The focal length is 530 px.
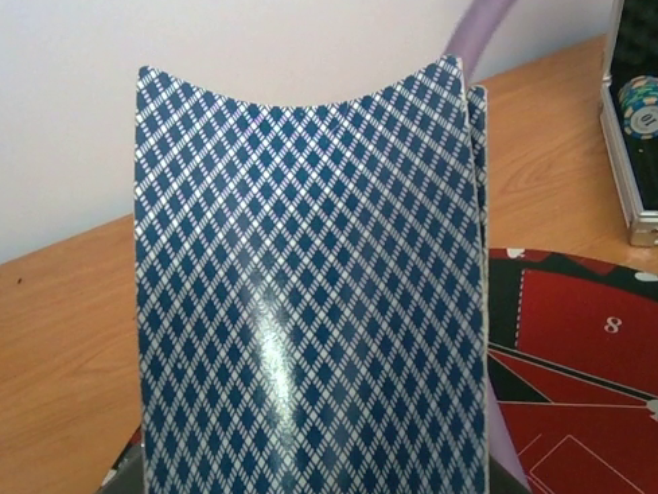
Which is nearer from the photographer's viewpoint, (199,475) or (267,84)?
(199,475)

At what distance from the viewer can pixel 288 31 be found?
1.792 feet

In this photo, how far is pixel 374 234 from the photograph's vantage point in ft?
0.253

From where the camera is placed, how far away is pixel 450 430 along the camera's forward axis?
67 mm

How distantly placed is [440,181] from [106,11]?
49.4cm

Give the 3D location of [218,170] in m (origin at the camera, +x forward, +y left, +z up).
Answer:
(0.080, 0.017, 0.012)

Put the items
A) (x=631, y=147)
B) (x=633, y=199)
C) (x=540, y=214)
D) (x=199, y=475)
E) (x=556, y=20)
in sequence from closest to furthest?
(x=199, y=475)
(x=633, y=199)
(x=540, y=214)
(x=631, y=147)
(x=556, y=20)

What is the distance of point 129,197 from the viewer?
58.6 centimetres

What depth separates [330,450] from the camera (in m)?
0.069

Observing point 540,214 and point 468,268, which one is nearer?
point 468,268

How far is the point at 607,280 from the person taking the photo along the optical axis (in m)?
0.392

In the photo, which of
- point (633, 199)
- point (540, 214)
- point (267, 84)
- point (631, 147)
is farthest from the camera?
point (267, 84)

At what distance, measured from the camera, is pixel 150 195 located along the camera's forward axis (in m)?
0.077

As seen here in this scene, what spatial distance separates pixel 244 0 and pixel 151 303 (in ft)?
1.665

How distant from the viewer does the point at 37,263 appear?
541mm

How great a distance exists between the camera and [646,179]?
17.60 inches

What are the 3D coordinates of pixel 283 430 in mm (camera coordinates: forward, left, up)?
(69, 6, -24)

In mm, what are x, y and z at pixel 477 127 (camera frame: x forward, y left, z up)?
(81, -22, 18)

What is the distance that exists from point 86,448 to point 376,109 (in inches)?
14.62

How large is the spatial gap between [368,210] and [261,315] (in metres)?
0.022

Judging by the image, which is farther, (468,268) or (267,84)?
(267,84)

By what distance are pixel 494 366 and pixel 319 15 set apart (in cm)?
39.3

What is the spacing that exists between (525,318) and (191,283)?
0.348 m
